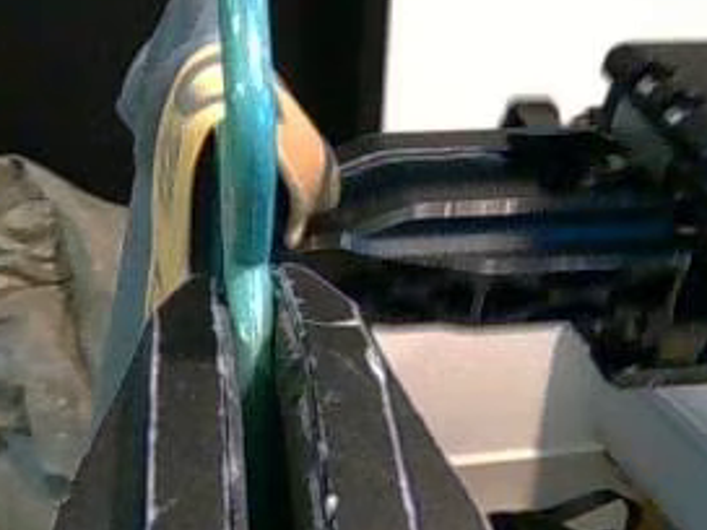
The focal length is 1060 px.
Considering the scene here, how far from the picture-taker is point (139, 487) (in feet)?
0.24

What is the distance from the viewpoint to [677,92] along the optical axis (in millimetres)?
189

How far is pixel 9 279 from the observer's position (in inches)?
40.06

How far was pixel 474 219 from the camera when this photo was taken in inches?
7.10

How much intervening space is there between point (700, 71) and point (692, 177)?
0.091ft

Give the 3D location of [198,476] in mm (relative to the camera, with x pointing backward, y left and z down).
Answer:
(-75, 11, 15)

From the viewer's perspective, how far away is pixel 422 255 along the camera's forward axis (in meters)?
0.17

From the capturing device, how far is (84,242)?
1051mm

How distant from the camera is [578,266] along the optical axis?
180 millimetres

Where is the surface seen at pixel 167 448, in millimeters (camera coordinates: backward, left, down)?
(-77, 13, 13)

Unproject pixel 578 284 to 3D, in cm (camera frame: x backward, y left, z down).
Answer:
(-18.3, -3.7, 0.3)

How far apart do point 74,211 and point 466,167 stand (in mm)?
934

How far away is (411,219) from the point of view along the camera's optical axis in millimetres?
177

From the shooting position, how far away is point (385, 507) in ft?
0.25
